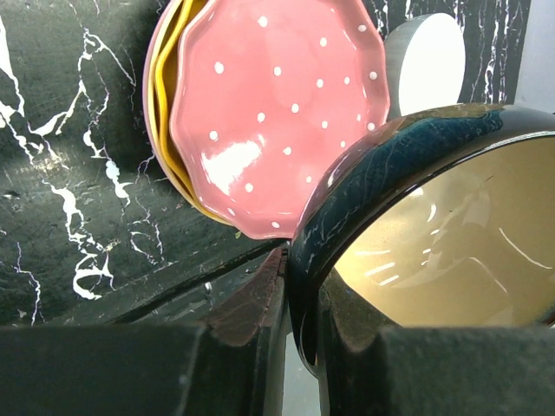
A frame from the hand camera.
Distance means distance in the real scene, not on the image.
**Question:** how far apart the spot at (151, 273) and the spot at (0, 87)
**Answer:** Around 16.1 centimeters.

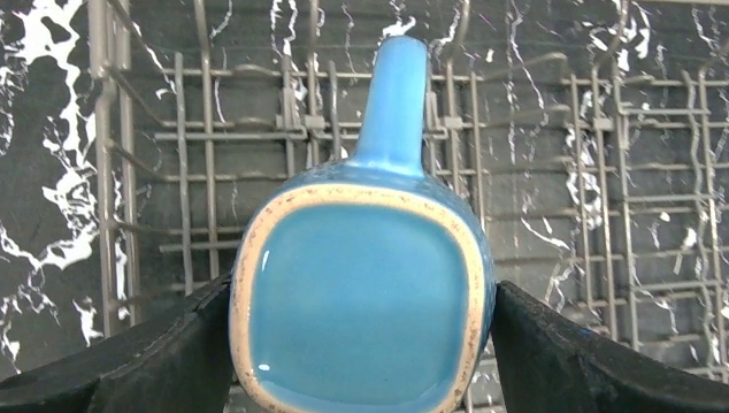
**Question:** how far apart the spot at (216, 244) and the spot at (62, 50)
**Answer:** Around 13.3 centimeters.

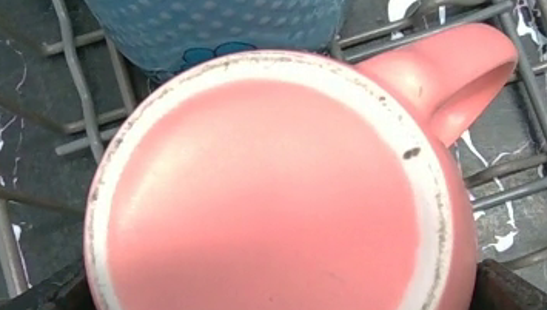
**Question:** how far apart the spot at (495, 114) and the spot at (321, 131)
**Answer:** Around 13.4 centimeters.

